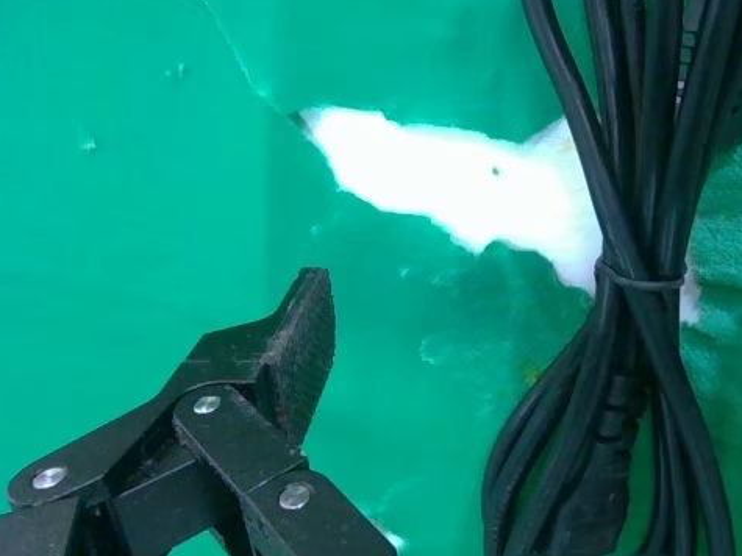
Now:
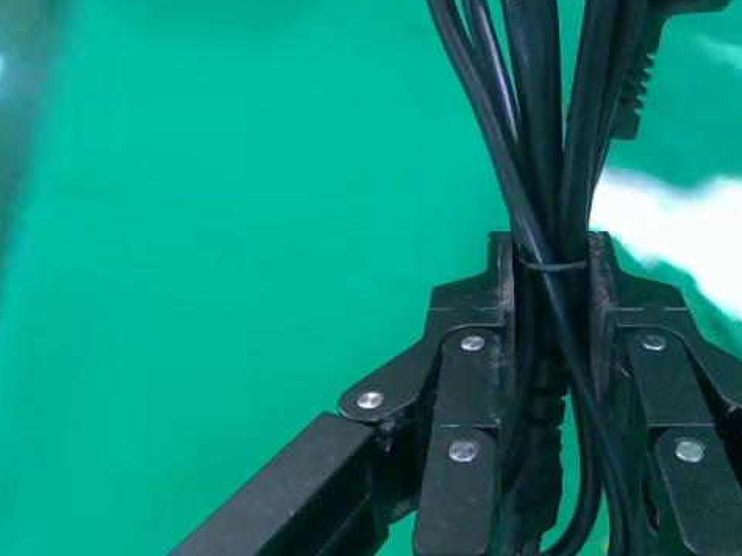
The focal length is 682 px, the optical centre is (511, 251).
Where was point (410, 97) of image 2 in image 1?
[129, 54]
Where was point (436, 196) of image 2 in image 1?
[195, 185]
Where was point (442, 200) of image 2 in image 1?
[203, 190]
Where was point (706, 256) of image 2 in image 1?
[549, 213]
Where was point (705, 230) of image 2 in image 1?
[540, 176]
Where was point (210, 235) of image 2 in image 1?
out of view
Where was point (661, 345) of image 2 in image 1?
on the gripper
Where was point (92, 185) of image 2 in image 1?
out of view
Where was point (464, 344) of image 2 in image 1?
on the gripper
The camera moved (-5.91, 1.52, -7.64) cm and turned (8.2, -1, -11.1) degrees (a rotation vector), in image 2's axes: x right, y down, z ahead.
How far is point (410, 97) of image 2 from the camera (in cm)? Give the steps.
In image 1: (129, 54)
Lens distortion: small
Without the rotation = (129, 54) rotated by (-8.2, 1, 11.1) degrees = (192, 92)
Parallax in x = 192 - 410 = -218 px
Pixels from centre = 192 - 511 = -319 px
Depth = (focal length × move right - pixels from centre × move ahead) / parallax = (682 × (-5.91) - (-319) × (-7.64)) / (-218) = (-4030.62 - 2437.16) / (-218) = -6467.78 / (-218) = 29.7 cm
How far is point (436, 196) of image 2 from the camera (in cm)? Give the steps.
In image 1: (195, 185)
Lens distortion: small
Without the rotation = (195, 185) rotated by (-8.2, 1, 11.1) degrees = (221, 225)
Parallax in x = 221 - 436 = -215 px
Pixels from centre = 221 - 511 = -290 px
Depth = (focal length × move right - pixels from centre × move ahead) / parallax = (682 × (-5.91) - (-290) × (-7.64)) / (-215) = (-4030.62 - 2215.6) / (-215) = -6246.22 / (-215) = 29.1 cm
